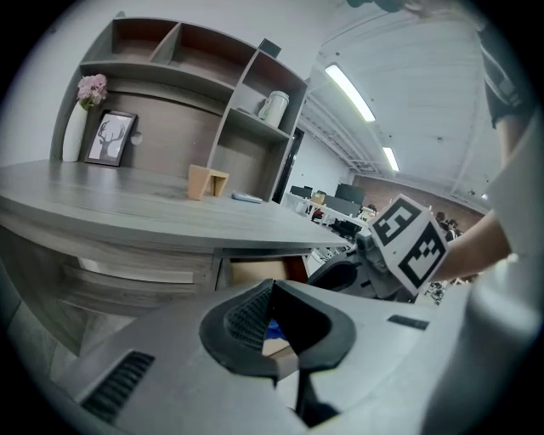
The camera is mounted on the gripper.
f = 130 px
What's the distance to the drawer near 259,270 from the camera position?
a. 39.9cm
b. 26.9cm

b

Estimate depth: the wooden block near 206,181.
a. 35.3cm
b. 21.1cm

b

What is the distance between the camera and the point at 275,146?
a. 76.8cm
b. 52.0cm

b

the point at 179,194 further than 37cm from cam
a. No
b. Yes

a

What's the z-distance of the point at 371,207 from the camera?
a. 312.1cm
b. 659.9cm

a

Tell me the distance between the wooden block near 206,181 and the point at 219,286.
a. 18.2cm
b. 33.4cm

a

